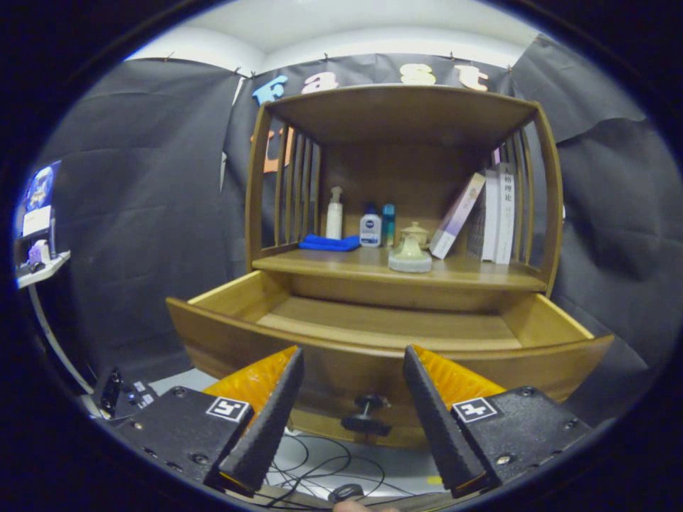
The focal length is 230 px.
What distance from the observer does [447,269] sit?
0.383 m

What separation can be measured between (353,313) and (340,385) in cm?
27.8

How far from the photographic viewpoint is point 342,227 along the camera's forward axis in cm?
72.6

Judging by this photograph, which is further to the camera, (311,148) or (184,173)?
(184,173)

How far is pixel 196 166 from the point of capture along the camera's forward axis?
0.975m

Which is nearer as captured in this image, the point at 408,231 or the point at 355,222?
the point at 408,231

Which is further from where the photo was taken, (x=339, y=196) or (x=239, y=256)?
(x=239, y=256)

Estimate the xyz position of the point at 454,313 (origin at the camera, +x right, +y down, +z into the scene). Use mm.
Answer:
(235, 139, 422)

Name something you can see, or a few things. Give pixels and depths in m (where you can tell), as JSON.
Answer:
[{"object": "dark knob", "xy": [364, 416]}, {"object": "folded blue cloth", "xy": [329, 243], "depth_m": 0.581}, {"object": "countertop", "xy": [501, 274], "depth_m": 0.343}, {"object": "small white side shelf", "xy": [45, 273]}, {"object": "pale ceramic jar", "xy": [411, 252], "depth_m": 0.363}, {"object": "white pump bottle", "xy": [334, 213], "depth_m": 0.668}]

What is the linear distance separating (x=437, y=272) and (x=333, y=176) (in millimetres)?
508

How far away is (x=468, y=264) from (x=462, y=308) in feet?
0.363

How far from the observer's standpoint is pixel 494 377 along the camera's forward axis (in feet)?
0.413

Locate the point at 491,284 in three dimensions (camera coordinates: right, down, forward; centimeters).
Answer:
(22.6, 4.9, 29.1)

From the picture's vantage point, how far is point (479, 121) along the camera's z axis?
355 mm

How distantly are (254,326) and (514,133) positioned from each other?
64.9 centimetres

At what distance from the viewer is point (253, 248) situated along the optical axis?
1.393 ft

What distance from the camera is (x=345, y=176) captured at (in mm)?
687

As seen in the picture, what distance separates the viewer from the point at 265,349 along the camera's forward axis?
7.32 inches
